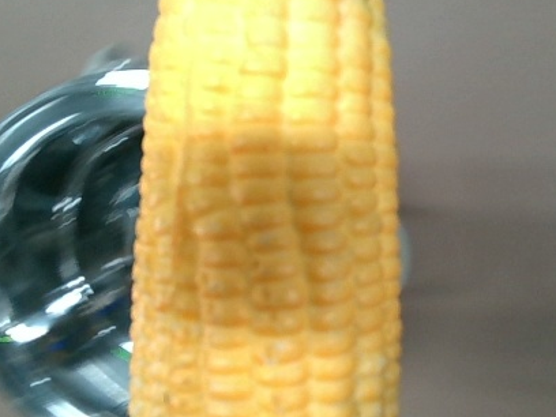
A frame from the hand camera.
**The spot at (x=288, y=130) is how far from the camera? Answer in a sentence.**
The depth is 92 mm.

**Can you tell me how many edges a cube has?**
A cube has 12 edges.

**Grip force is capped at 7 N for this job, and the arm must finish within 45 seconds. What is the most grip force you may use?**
7 N

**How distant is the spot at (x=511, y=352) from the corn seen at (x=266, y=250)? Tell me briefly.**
roughly 371 mm

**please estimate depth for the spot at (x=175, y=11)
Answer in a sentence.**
It's roughly 101 mm from the lens.

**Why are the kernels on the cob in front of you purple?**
The kernels aren't purple; they are yellow.

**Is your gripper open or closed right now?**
Can't tell; it isn't in view.

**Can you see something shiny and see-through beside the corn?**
Yes, on the left.

